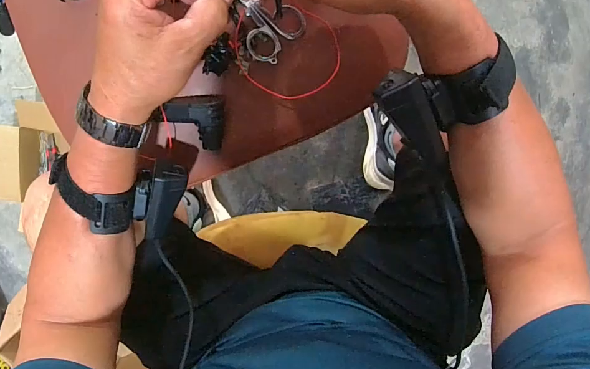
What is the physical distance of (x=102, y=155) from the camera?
0.246 metres

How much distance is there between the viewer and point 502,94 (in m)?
0.212

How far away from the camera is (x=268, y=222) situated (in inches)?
23.79

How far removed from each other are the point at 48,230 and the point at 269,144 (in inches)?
8.53

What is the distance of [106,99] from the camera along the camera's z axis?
0.227 meters

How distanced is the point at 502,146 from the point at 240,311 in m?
0.339

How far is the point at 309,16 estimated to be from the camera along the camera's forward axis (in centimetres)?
32.3

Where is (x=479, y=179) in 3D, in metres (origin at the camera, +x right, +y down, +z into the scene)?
(0.138, 0.000, 0.260)

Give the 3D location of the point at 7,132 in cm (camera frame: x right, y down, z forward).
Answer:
(-64.1, -10.3, 67.9)

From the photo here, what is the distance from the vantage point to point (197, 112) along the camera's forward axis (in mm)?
325

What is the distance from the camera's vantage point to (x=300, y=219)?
0.610 metres

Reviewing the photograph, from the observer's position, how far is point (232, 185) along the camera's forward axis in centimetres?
84.6

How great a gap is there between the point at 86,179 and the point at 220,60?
160mm

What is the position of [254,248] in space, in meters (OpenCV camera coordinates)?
(-0.062, 0.101, 0.595)

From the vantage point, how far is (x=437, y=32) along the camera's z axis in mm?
210

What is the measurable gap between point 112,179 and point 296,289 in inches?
10.76
